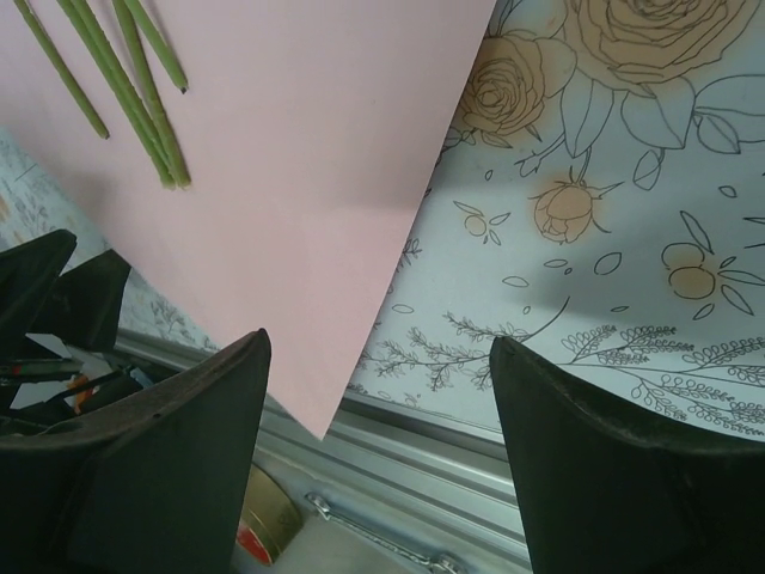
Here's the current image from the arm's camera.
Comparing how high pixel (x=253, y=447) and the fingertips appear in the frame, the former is lower.
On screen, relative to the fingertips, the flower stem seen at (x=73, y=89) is higher.
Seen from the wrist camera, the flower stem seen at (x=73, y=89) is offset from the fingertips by 17.4 cm to the left.
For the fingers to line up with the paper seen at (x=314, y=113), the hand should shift 2.4 cm to the left.
